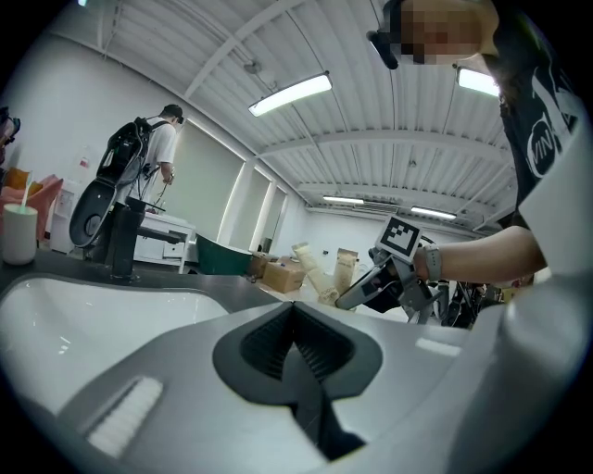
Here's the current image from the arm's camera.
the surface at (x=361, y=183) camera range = 10.9 feet
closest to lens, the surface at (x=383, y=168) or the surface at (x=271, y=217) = the surface at (x=383, y=168)
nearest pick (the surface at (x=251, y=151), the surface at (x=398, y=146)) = the surface at (x=398, y=146)
